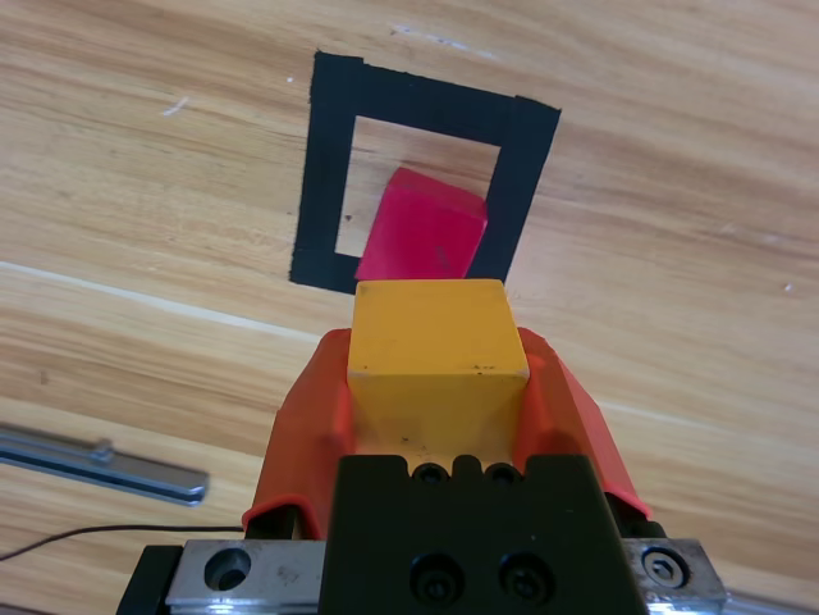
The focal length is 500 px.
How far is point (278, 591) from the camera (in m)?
0.074
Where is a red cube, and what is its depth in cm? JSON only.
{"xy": [430, 223], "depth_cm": 18.9}
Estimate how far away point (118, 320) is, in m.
0.267
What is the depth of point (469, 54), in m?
0.197
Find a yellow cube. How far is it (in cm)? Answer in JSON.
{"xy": [437, 368], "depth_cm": 11.9}
